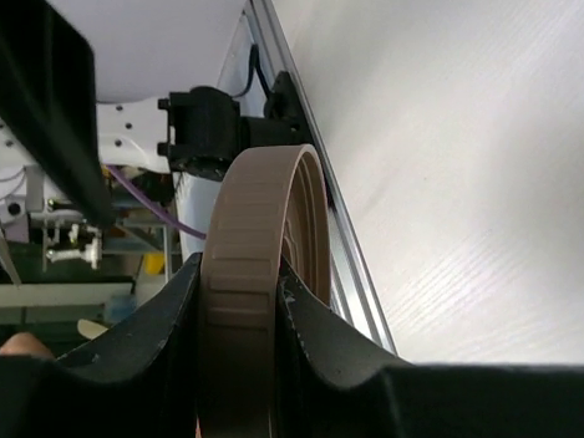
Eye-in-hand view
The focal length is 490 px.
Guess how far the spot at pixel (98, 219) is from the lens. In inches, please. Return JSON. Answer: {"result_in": 5.9}
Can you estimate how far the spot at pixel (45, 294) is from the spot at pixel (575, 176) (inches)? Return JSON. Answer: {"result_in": 226.0}
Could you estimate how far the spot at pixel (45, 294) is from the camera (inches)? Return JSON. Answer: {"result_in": 203.5}
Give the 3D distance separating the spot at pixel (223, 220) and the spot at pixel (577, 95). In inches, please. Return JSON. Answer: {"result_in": 8.7}
